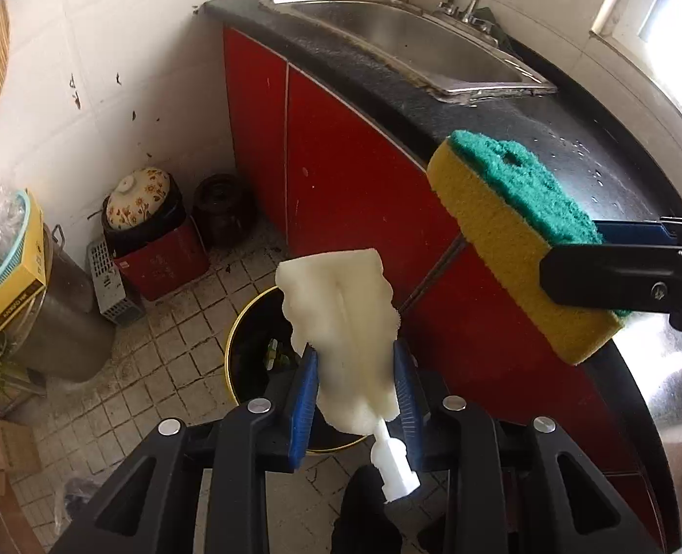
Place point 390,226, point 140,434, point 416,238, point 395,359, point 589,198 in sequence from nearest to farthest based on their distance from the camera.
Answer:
point 395,359
point 589,198
point 416,238
point 390,226
point 140,434

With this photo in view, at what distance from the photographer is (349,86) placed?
10.39 inches

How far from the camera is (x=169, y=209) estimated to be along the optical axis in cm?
69.0

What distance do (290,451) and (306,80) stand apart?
1.518 feet

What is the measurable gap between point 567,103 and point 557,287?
575 millimetres

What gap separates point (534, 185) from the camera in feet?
0.311

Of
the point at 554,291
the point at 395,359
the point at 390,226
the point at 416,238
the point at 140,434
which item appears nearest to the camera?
the point at 554,291

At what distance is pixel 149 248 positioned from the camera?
691 mm

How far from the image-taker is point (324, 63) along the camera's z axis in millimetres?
270

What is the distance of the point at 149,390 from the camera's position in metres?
0.742

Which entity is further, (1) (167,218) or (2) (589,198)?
(1) (167,218)

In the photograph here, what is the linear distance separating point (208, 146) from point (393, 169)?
777mm

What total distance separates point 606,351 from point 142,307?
3.645 feet

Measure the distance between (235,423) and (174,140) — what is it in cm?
95.1

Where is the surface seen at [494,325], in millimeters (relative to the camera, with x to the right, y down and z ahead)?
(178, 57, 315)

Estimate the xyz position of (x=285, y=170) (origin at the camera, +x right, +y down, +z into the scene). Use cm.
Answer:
(-12.4, -23.4, 62.4)

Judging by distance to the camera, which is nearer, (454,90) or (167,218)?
(454,90)

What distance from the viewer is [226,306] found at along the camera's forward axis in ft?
2.991

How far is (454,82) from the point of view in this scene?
264mm

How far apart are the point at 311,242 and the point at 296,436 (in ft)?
2.123

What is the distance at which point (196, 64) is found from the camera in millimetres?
590

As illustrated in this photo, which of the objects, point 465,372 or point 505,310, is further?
point 465,372

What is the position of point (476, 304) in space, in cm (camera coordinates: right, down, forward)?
(15.8, 3.2, 32.7)
